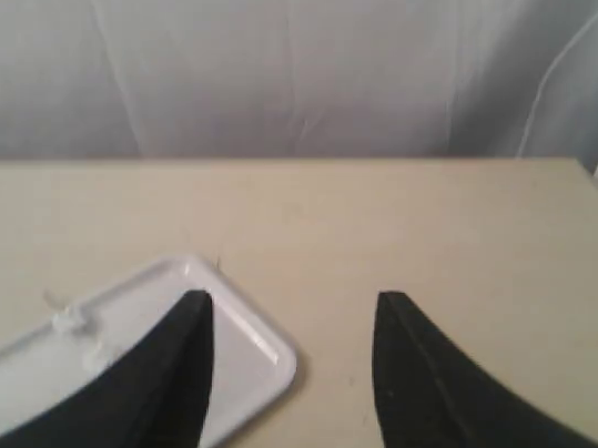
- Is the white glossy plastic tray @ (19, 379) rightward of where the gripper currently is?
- No.
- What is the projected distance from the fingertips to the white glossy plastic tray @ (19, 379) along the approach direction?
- 27.0 cm.
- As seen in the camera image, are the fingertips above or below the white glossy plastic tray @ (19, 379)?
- Above.
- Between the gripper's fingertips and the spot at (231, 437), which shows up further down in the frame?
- The spot at (231, 437).
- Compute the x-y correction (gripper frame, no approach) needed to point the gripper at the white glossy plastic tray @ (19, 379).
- Left: 22.5 cm; down: 23.7 cm.
